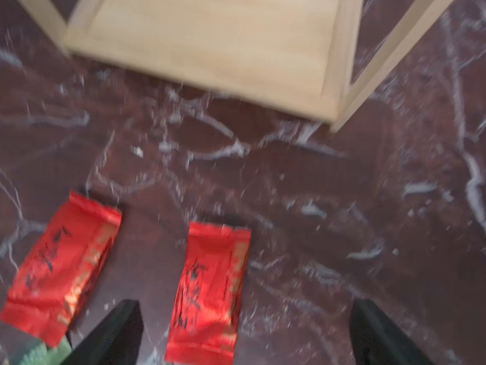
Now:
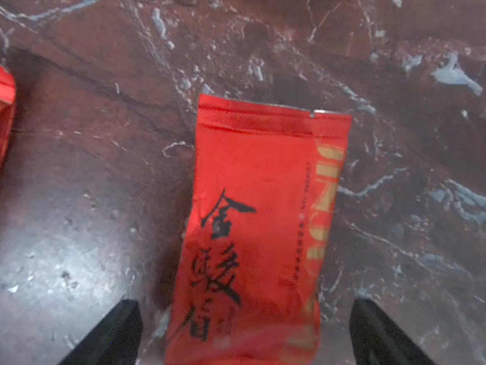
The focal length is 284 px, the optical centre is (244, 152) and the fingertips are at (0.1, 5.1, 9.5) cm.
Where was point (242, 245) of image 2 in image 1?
[201, 283]
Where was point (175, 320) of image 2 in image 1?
[173, 319]
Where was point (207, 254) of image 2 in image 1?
[187, 286]
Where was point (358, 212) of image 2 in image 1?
[264, 277]
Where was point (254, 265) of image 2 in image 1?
[206, 293]
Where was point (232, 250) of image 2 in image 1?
[197, 285]
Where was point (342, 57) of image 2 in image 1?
[256, 202]
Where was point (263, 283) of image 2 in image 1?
[209, 301]
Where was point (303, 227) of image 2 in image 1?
[228, 277]
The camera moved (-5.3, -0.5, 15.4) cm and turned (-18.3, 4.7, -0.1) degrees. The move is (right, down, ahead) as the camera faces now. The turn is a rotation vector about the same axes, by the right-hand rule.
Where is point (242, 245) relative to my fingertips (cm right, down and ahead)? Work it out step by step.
Match in image 1: (201, 283)
Lens distortion: small
Without the rotation = (201, 283) rotated by (18.3, -4.7, 0.1) degrees = (181, 185)
Shift in x = 181 - 242 = -61 px
Pixels from centre = 181 - 244 = -63 px
Depth = (focal length * move right - pixels from centre * move ahead) / shift = (284 * (-5.3) - (-63) * 15.4) / (-61) = (-1505.2 - (-970.2)) / (-61) = -535 / (-61) = 8.8 cm
Right of the camera: about -0.1 cm
Down from the camera: about 2.7 cm
From the fingertips = (right, down, depth) - fingertips = (-0.1, 2.7, 8.8) - (0.1, 5.1, 9.5) = (-0.2, -2.4, -0.7) cm
Between the fingers? no
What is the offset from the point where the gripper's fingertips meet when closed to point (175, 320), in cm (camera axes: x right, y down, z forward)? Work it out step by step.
Match in image 1: (173, 319)
Lens distortion: small, but non-square pixels can throw off triangulation
Estimated depth: about 9.4 cm
Right of the camera: about -2.3 cm
Down from the camera: about 5.2 cm
From the fingertips = (right, down, depth) - fingertips = (-2.3, 5.2, 9.4) - (0.1, 5.1, 9.5) = (-2.4, 0.1, -0.1) cm
Between the fingers? maybe
